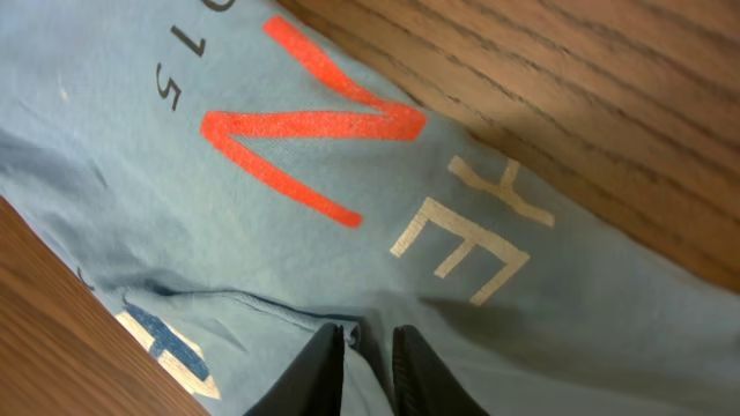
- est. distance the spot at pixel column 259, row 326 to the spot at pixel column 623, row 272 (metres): 0.120
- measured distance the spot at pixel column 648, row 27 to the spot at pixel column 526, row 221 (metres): 0.070
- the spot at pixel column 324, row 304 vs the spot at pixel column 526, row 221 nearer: spot at pixel column 526, row 221
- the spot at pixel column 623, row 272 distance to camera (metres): 0.096
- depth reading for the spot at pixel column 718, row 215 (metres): 0.110
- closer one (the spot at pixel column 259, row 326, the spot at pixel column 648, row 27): spot at pixel column 648, row 27
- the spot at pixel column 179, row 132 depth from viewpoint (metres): 0.117
